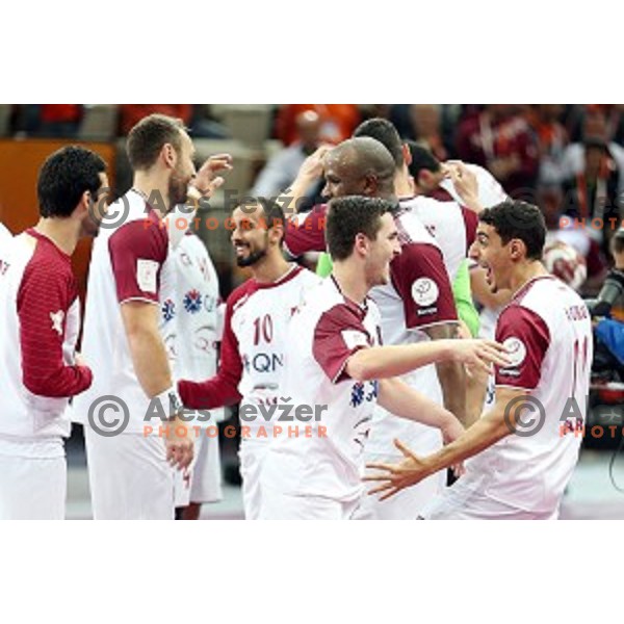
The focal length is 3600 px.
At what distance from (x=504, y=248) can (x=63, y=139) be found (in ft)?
13.0

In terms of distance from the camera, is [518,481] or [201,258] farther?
[201,258]

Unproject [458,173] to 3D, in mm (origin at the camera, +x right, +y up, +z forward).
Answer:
(723, 687, 17828)

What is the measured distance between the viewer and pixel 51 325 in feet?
47.9

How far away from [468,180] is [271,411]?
1.92 metres

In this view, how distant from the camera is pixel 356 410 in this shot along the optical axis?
1433 centimetres

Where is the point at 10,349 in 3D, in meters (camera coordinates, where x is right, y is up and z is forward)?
(-1.25, -0.16, 14.95)

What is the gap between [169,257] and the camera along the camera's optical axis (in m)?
16.4

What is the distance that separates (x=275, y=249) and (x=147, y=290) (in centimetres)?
117

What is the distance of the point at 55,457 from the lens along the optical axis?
49.7ft

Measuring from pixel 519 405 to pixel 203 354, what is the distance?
4504 millimetres

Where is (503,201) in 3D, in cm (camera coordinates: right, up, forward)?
(86, 50, 1623)

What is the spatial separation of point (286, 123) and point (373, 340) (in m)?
6.10

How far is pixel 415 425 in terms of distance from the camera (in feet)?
53.0

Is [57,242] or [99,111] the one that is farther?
[99,111]

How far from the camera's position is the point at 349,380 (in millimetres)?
14016

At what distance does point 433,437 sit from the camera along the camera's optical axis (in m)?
16.2

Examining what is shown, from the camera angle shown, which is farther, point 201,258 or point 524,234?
point 201,258

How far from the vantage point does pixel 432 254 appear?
1580 cm

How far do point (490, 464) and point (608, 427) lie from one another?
559 centimetres

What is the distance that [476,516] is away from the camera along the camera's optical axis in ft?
48.2
